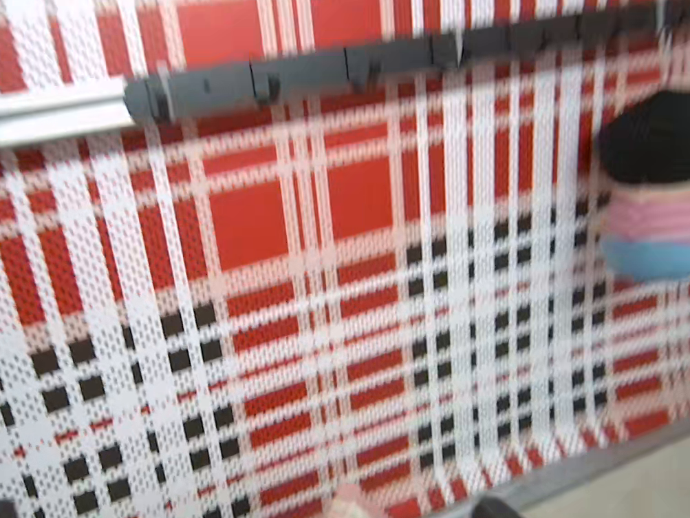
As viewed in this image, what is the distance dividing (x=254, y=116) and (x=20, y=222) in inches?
8.14

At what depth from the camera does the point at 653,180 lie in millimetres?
520

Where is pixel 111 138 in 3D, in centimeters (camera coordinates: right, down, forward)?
(-18.4, -8.9, 33.4)

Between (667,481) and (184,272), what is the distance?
0.554m

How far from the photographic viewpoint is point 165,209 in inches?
14.46

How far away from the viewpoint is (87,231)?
0.338 metres

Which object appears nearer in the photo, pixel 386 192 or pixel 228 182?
pixel 228 182

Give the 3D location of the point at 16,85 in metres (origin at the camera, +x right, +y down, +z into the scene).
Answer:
(-0.235, -0.118, 0.290)

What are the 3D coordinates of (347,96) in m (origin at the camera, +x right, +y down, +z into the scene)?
(-0.002, -0.137, 0.429)

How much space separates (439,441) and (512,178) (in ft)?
0.945

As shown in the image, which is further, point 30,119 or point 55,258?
point 55,258

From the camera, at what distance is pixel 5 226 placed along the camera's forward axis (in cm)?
30.7

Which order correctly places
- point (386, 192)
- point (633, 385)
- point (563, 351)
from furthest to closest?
point (633, 385), point (563, 351), point (386, 192)

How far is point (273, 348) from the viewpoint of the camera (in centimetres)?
44.9

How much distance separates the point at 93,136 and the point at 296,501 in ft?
1.311

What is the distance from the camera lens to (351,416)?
1.682 feet

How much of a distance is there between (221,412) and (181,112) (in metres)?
0.265

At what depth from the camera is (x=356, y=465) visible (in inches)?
20.80

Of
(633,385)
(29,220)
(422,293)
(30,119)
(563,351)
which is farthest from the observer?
(633,385)

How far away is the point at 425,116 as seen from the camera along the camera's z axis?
0.474m

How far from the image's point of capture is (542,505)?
55.3cm

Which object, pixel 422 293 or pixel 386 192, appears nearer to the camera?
pixel 386 192

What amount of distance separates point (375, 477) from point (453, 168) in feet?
1.069
